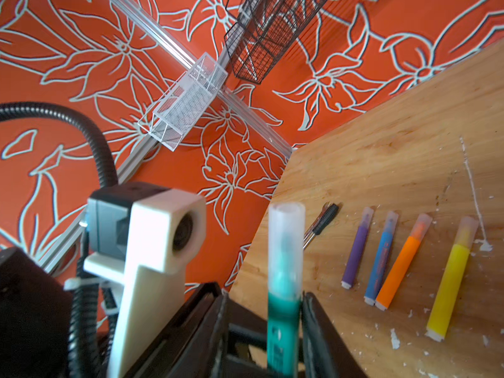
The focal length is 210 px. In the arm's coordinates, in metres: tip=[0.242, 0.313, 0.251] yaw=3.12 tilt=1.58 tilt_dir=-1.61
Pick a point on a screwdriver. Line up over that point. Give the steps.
Screwdriver: at (330, 213)
Spot straight below the gripper: (263, 303)
Gap right in the image ≈ -0.037 m, after correcting for the viewing angle (in raw pixels, the point is right of the landing spot)
Gap up in the image ≈ 0.313 m
Image right, in the arm's axes = (cos(yaw), sin(yaw)) = (cos(3.12), sin(3.12)) = (-1.000, 0.022)
Image up, in the arm's axes = (-sin(yaw), cos(yaw)) = (-0.022, -1.000)
Move = gap right × image right + gap up × image up = -0.037 × (-1.000, 0.022) + 0.313 × (-0.022, -1.000) = (0.030, -0.314) m
New position = tip + move = (0.242, 0.313) + (0.030, -0.314) = (0.272, -0.001) m
Length of the move = √(0.030² + (-0.314)²) = 0.315 m
Lined up before moving (within 0.02 m)? 0.315 ≥ 0.02, so no
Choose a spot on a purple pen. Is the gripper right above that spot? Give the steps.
Purple pen: at (349, 274)
Spot straight below the gripper: (263, 303)
Gap right in the image ≈ -0.055 m, after correcting for the viewing angle (in raw pixels, the point is right of the landing spot)
Gap up in the image ≈ 0.177 m
Image right, in the arm's axes = (cos(yaw), sin(yaw)) = (cos(3.12), sin(3.12)) = (-1.000, 0.022)
Image up, in the arm's axes = (-sin(yaw), cos(yaw)) = (-0.022, -1.000)
Move = gap right × image right + gap up × image up = -0.055 × (-1.000, 0.022) + 0.177 × (-0.022, -1.000) = (0.051, -0.178) m
New position = tip + move = (0.242, 0.313) + (0.051, -0.178) = (0.293, 0.135) m
Length of the move = √(0.051² + (-0.178)²) = 0.185 m
Lined up (within 0.02 m)? 0.185 ≥ 0.02, so no
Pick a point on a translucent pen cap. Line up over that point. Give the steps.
Translucent pen cap: at (286, 213)
Spot straight below the gripper: (263, 303)
Gap right in the image ≈ 0.036 m
Gap up in the image ≈ 0.009 m
Image right, in the arm's axes = (cos(yaw), sin(yaw)) = (cos(3.12), sin(3.12)) = (-1.000, 0.022)
Image up, in the arm's axes = (-sin(yaw), cos(yaw)) = (-0.022, -1.000)
Move = gap right × image right + gap up × image up = 0.036 × (-1.000, 0.022) + 0.009 × (-0.022, -1.000) = (-0.036, -0.008) m
New position = tip + move = (0.242, 0.313) + (-0.036, -0.008) = (0.206, 0.305) m
Length of the move = √((-0.036)² + (-0.008)²) = 0.037 m
Lined up before moving (within 0.02 m)? 0.037 ≥ 0.02, so no
